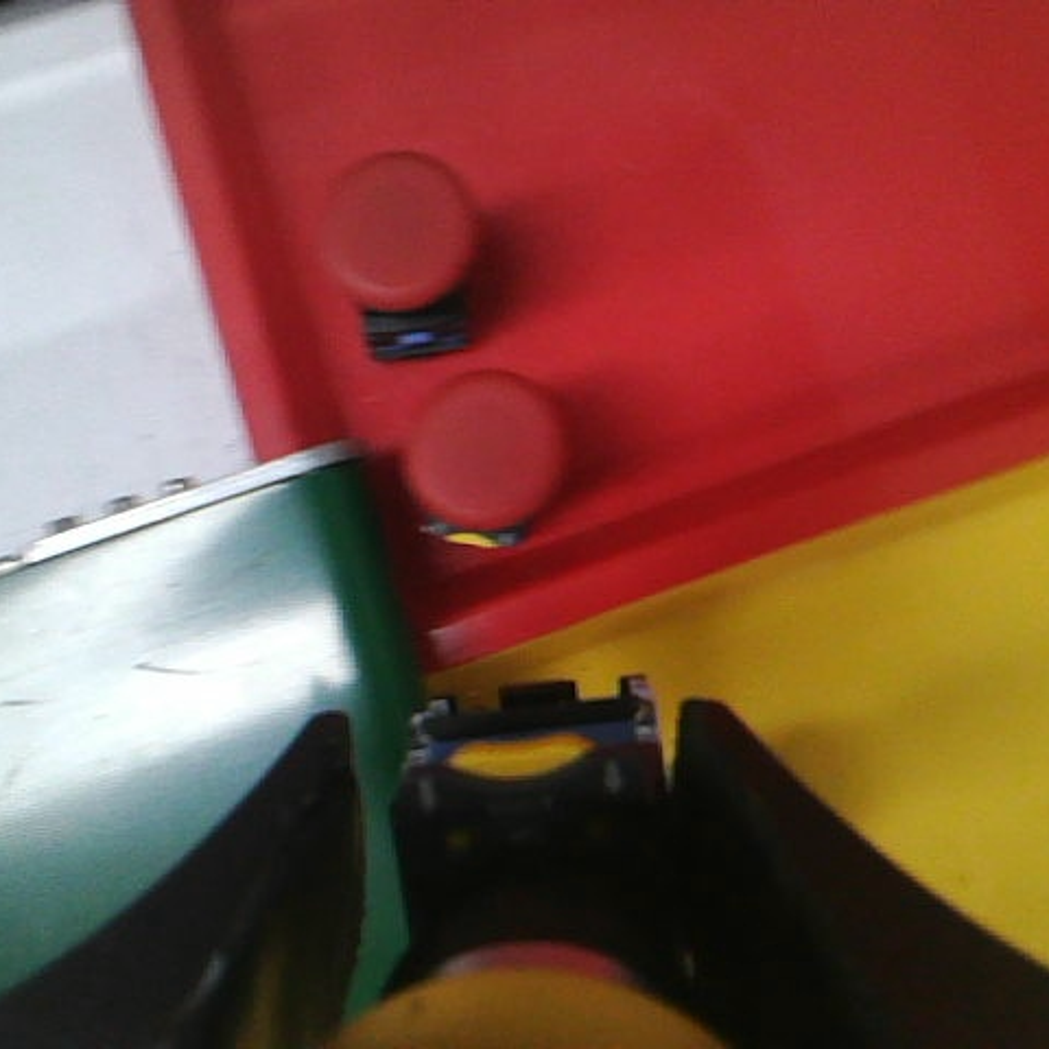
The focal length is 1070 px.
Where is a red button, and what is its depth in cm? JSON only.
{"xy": [401, 219], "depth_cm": 25.9}
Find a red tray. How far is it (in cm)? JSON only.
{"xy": [829, 263], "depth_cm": 33.4}
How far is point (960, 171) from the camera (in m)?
0.337
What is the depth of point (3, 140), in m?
0.339
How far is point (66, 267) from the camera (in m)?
0.335
